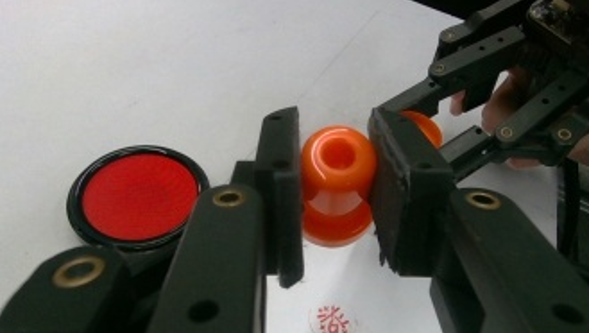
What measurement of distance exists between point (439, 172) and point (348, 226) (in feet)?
0.111

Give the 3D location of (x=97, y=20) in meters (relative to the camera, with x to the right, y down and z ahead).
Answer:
(-0.157, -0.116, 0.318)

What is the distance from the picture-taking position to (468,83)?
0.197 m

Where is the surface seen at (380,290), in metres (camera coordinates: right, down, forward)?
(0.045, 0.065, 0.200)

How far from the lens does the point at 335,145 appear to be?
0.102m

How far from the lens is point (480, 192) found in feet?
0.249

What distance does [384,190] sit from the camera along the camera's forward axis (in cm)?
9.4

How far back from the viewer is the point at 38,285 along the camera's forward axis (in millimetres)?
56

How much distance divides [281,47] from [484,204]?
29.2 centimetres

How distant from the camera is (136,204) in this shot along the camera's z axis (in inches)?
7.78

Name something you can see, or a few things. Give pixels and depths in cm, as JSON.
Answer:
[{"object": "orange stamp", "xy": [337, 183], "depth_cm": 9.7}]

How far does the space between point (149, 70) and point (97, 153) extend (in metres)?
0.085

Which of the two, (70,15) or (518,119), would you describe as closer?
(518,119)

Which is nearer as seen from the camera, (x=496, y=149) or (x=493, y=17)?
(x=496, y=149)

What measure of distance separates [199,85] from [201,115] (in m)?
0.033

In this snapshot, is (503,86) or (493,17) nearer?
(493,17)

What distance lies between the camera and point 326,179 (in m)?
0.097

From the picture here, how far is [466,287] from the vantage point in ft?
0.246
